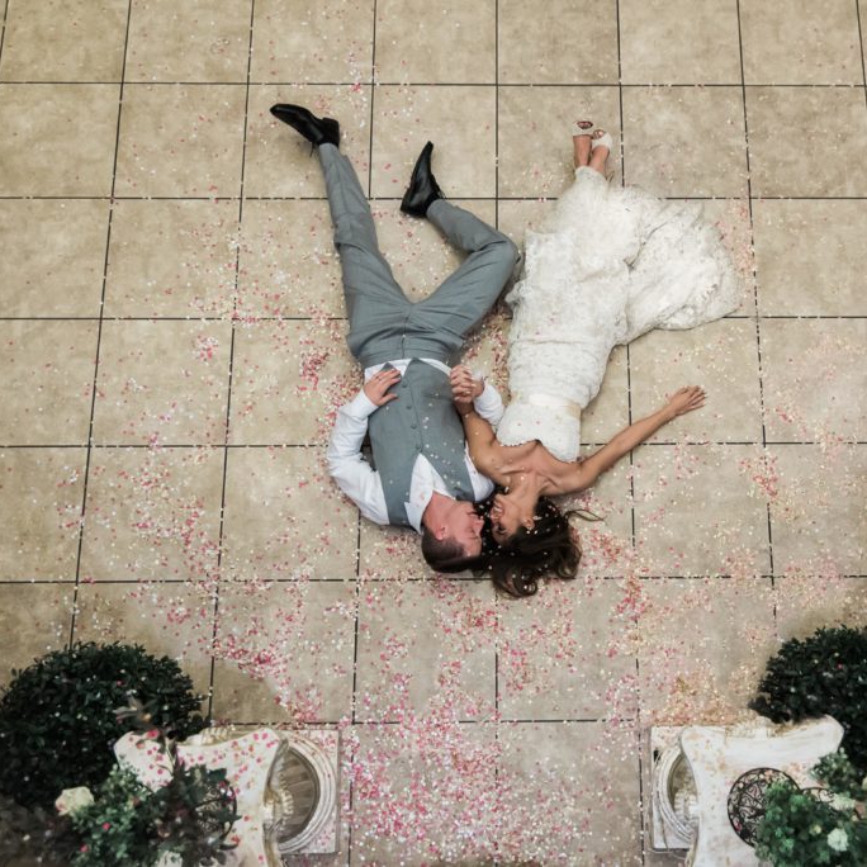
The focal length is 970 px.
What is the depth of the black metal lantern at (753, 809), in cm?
271.5
